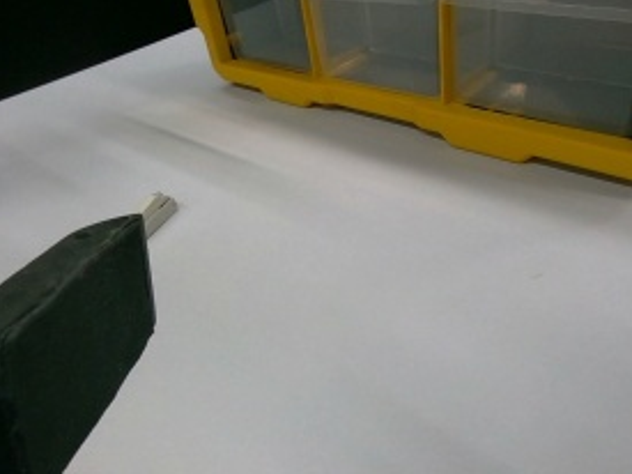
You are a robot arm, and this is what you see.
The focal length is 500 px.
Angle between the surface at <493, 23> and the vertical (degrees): 2
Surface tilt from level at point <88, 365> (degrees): 86
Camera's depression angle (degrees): 38
